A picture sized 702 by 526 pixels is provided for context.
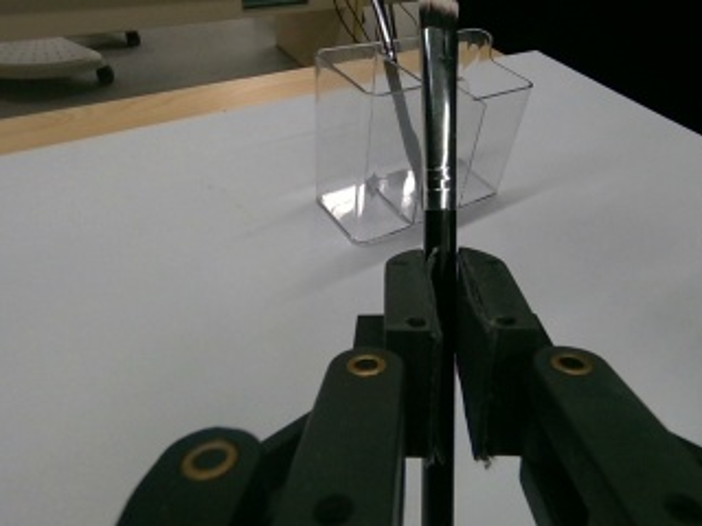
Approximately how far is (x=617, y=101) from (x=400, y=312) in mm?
519

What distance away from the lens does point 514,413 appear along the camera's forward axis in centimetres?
7.7

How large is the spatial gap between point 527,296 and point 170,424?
0.658 ft

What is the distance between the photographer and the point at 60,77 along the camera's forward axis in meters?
1.686

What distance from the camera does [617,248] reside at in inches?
12.26

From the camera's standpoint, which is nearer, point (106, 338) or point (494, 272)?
point (494, 272)

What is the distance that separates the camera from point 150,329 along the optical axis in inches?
9.85

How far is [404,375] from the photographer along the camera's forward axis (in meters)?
0.069

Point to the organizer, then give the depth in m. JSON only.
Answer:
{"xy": [367, 165], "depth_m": 0.260}

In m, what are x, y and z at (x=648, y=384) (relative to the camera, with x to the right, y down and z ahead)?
(0.156, 0.064, 0.235)

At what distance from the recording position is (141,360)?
23.8cm

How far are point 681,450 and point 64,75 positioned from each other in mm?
1891

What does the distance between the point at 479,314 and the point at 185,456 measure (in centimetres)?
5.0

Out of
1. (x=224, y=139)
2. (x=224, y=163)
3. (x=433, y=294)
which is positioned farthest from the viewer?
(x=224, y=139)

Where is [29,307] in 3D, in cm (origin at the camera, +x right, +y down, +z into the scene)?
(-16.3, 2.3, 25.7)

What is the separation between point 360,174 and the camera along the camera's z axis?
26.7 centimetres

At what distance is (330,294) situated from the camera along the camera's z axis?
0.892 feet

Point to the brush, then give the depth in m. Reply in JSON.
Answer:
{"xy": [437, 132], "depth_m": 0.087}

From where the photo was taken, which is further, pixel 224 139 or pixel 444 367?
pixel 224 139
